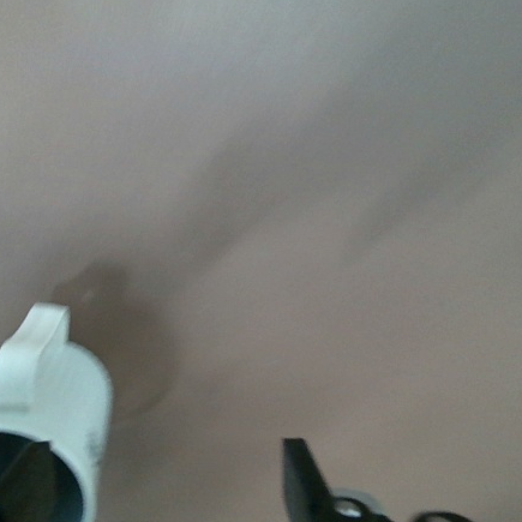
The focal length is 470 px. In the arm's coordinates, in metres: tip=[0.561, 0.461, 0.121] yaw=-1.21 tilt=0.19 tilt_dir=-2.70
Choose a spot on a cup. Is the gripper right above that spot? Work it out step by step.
Cup: pixel (47, 390)
Where the gripper would land: (177, 319)
Error right in the picture ≈ -0.055 m
Error up in the picture ≈ 0.001 m
Picture right, in the arm's axes = (cos(yaw), sin(yaw)) = (cos(-1.21), sin(-1.21)) = (0.353, -0.936)
Picture up, in the arm's axes = (-sin(yaw), cos(yaw)) = (0.936, 0.353)
Move = error right × picture right + error up × picture up = -0.055 × (0.353, -0.936) + 0.001 × (0.936, 0.353) = (-0.018, 0.052) m
Goal = tip + move = (0.561, 0.461) + (-0.018, 0.052) = (0.543, 0.513) m
Length of the move = √((-0.018)² + 0.052²) = 0.055 m
Lined up (within 0.02 m)? 0.055 ≥ 0.02, so no
